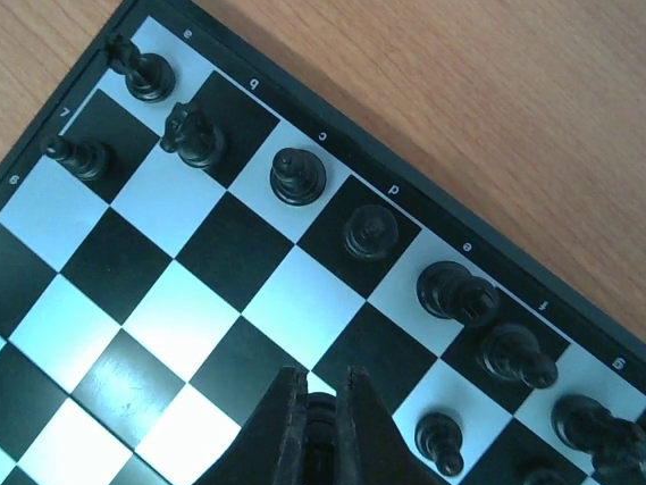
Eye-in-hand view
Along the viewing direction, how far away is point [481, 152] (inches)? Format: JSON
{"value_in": 6.7}
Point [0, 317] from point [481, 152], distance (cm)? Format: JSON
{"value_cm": 19.3}
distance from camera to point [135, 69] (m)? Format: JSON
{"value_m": 0.140}
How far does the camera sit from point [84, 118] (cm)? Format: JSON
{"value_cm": 16.3}
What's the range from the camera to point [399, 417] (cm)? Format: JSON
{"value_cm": 15.4}
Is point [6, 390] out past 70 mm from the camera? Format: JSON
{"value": true}
